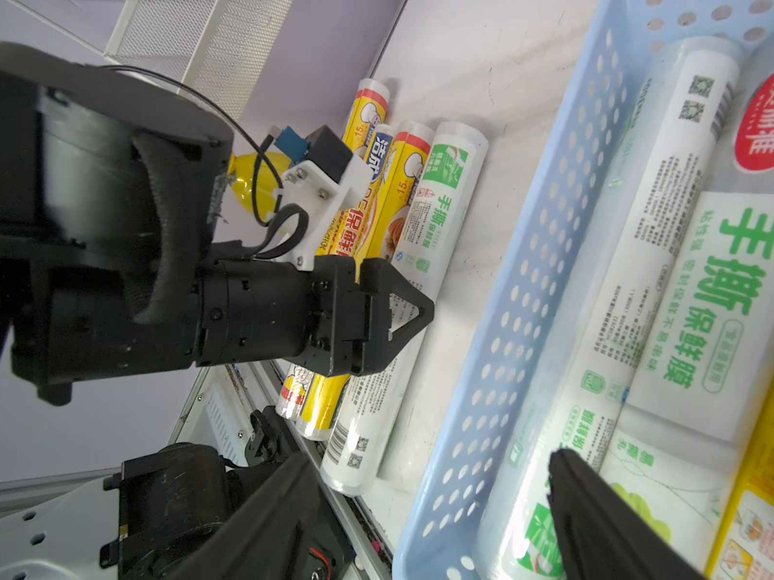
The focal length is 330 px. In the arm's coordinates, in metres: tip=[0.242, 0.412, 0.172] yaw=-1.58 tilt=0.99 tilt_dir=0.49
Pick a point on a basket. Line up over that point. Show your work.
Basket: pixel (522, 311)
Going straight down, the gripper lands at: (548, 445)
Error right in the picture ≈ -0.004 m
Error up in the picture ≈ 0.068 m
Picture right, in the arm's axes = (cos(yaw), sin(yaw)) = (cos(-1.58), sin(-1.58)) = (-0.009, -1.000)
Picture up, in the arm's axes = (-sin(yaw), cos(yaw)) = (1.000, -0.009)
Move = error right × picture right + error up × picture up = -0.004 × (-0.009, -1.000) + 0.068 × (1.000, -0.009) = (0.068, 0.003) m
Goal = tip + move = (0.242, 0.412) + (0.068, 0.003) = (0.310, 0.415) m
Distance to move = √(0.068² + 0.003²) = 0.068 m
Lined up before the move (within 0.02 m)? 0.068 ≥ 0.02, so no
